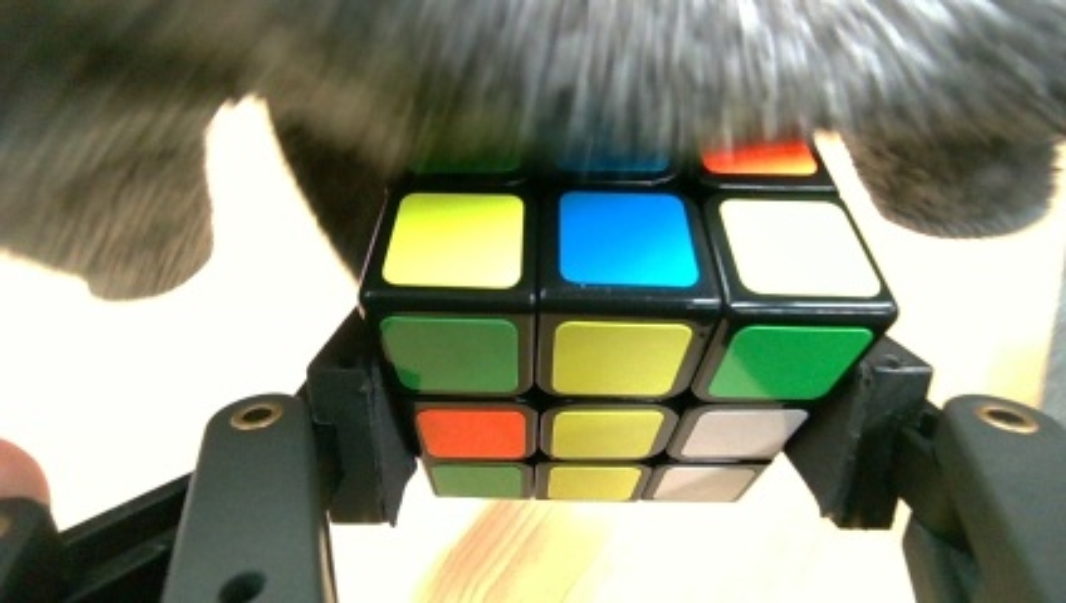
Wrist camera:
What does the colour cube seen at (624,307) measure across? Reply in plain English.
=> The true width of the colour cube seen at (624,307) is 6.3 centimetres.
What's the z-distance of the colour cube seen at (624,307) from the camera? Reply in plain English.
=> Along the camera's viewing axis, the colour cube seen at (624,307) is 6.5 centimetres out.
